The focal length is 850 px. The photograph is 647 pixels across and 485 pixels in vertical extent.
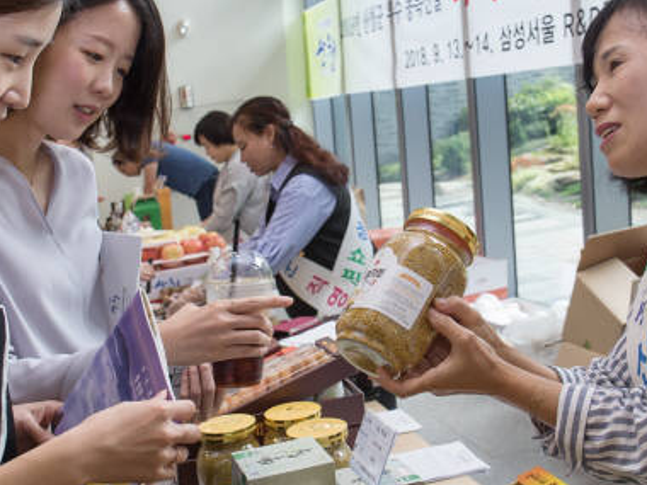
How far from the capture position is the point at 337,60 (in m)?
7.56

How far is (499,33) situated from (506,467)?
7.76 feet

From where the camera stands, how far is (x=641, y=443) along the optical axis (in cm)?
104

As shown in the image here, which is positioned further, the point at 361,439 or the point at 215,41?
the point at 215,41

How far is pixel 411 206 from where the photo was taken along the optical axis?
22.9ft

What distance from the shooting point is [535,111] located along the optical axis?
16.8 ft

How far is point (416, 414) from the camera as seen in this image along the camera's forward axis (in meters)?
4.14

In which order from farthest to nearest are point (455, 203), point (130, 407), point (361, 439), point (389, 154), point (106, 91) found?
point (389, 154)
point (455, 203)
point (106, 91)
point (361, 439)
point (130, 407)

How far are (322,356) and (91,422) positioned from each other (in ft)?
2.73

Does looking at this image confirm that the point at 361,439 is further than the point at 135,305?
Yes

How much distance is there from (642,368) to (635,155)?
0.31m

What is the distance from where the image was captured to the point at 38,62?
1.48m

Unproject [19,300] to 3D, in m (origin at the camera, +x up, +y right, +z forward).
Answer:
(-0.09, -0.50, 1.41)

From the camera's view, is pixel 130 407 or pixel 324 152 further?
pixel 324 152

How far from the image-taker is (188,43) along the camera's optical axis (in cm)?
852

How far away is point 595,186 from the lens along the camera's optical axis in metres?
4.37

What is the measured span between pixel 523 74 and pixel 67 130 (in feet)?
13.5

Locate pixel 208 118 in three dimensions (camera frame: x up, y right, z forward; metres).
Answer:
(0.83, -0.77, 5.72)

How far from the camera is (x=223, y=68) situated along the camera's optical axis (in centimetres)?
863

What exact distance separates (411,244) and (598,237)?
7.47 ft

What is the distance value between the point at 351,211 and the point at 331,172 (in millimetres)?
177

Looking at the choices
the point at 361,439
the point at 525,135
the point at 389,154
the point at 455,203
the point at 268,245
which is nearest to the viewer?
the point at 361,439

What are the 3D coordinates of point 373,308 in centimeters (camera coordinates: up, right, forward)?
(-8, 6, 100)
